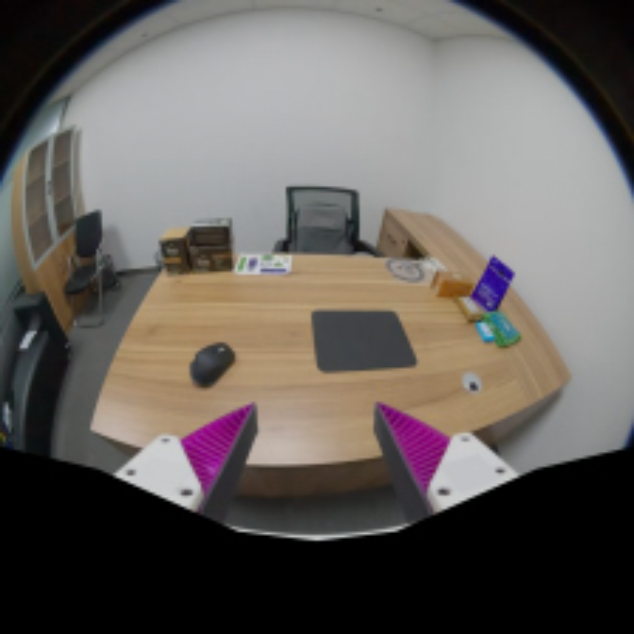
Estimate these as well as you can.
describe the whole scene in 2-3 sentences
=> It's an office with plain white walls and a wood-grain desk in the middle, seen through a fisheye lens with two gripper fingers at the bottom. The desk has a mouse, a dark mat, some boxes at the back left and small packets on the right. A mesh-back chair sits behind the desk, with another chair and a glass-door cabinet off to the left.
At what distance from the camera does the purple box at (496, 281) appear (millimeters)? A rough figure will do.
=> Roughly 740 mm from the viewpoint.
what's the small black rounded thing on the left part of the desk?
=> a computer mouse
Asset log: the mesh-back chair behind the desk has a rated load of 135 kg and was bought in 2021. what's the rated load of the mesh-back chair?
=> 135 kg
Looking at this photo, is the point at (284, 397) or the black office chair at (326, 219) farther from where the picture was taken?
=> The black office chair, it's more distant.
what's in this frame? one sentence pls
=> A gripper's view of a wooden office desk with a mouse, a dark mat and some small items on it, and a mesh-back chair behind it.
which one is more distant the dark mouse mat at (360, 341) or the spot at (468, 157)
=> The spot at (468, 157), by depth.
